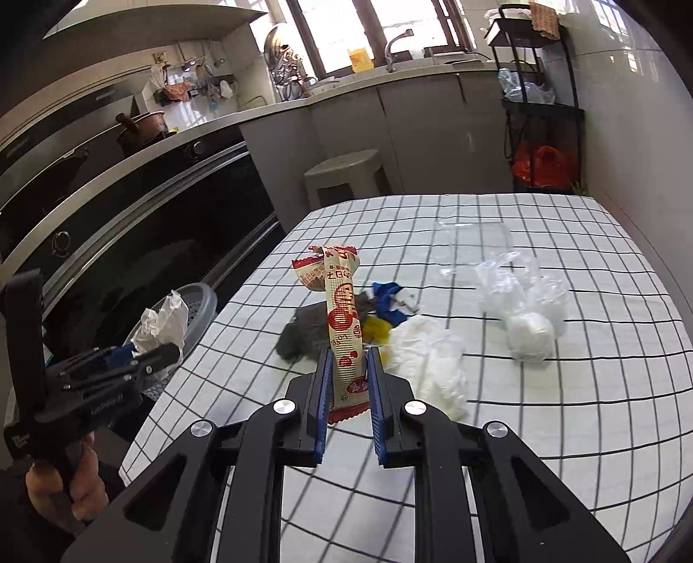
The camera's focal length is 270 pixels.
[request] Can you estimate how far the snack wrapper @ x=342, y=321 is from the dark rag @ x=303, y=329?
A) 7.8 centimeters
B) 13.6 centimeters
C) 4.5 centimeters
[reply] B) 13.6 centimeters
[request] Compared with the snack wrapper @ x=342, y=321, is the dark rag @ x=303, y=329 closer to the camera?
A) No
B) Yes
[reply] A) No
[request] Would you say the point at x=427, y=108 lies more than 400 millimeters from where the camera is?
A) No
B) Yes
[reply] B) Yes
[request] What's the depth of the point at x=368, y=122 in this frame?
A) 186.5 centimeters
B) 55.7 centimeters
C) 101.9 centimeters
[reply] C) 101.9 centimeters
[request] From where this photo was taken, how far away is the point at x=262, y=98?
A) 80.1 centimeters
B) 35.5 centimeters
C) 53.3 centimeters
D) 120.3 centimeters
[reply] D) 120.3 centimeters
